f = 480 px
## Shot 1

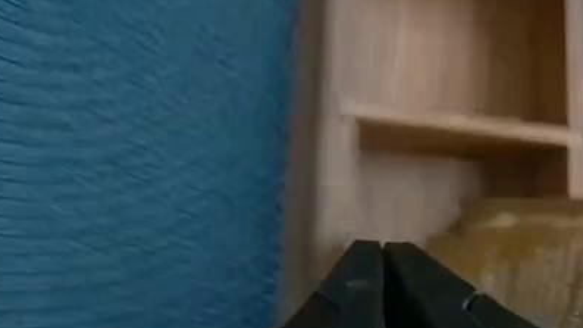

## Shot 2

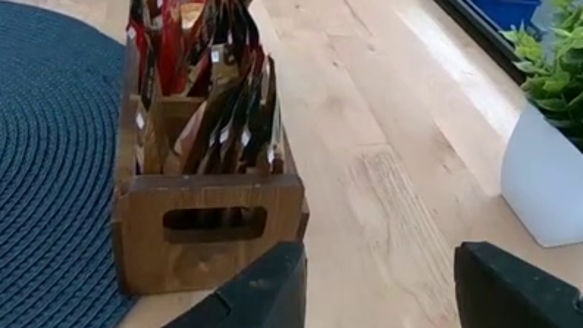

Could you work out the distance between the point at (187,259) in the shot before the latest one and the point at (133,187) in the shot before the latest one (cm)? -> around 2.7 cm
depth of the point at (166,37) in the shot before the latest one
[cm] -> around 15.6 cm
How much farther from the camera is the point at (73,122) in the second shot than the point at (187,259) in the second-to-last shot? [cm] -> 14.9 cm
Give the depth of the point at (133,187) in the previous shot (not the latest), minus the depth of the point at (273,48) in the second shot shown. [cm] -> -25.4 cm
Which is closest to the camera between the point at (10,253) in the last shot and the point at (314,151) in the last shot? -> the point at (10,253) in the last shot
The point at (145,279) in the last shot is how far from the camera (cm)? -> around 20.6 cm
